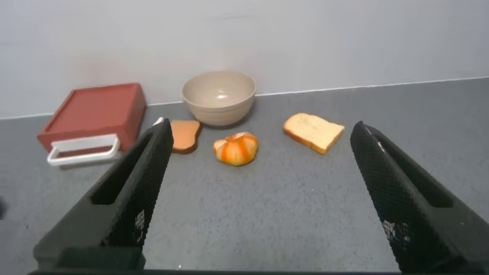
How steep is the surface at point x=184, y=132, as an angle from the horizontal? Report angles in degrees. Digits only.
0
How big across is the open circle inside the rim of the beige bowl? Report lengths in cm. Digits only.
18.4
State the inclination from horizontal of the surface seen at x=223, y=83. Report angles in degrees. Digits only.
59
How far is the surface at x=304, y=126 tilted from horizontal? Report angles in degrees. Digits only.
0
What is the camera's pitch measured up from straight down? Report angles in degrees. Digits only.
50
